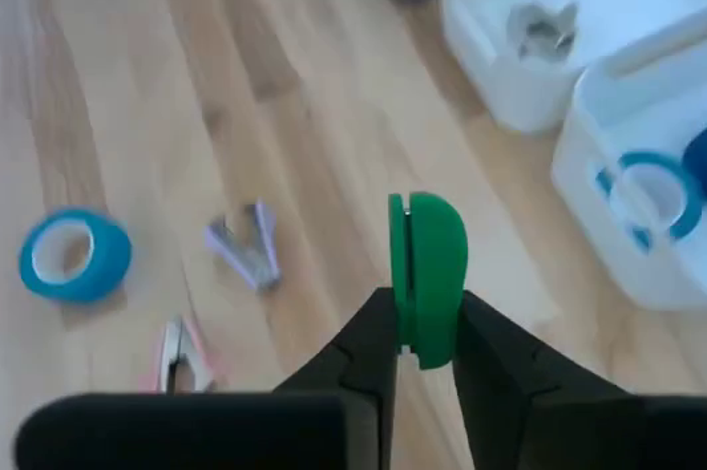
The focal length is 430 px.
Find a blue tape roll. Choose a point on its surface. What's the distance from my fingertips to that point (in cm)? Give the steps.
Where the fingertips would meet: pixel (426, 305), depth ≈ 10.9 cm
Blue tape roll: pixel (83, 284), depth ≈ 27.9 cm
Ahead = object depth − fingertip depth = 27.9 − 10.9 = 17.0 cm
Right of the fingertips ≈ -20.6 cm
Down from the fingertips ≈ 1.6 cm
Total distance = √(ahead² + right² + down²) = √(17.0² + (-20.6)² + 1.6²) = 26.8 cm
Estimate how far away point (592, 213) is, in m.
0.256
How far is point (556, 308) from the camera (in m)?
0.269
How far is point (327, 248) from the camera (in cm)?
29.5
